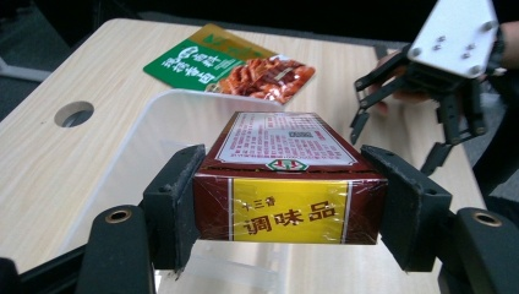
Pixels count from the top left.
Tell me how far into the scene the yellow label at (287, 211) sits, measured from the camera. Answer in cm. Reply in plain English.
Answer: The depth is 8.0 centimeters.
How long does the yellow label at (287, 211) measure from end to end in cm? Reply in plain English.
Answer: I'd say 3.5 centimeters.
